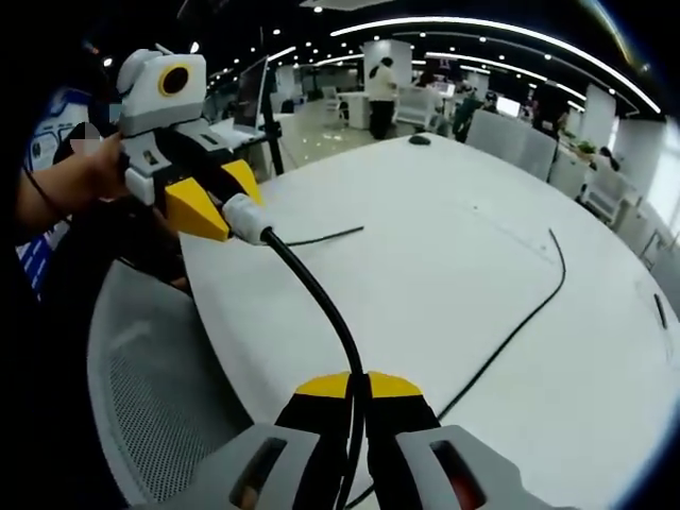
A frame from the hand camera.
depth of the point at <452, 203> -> 49.9 cm
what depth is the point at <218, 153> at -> 13.8 cm
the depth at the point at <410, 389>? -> 8.1 cm
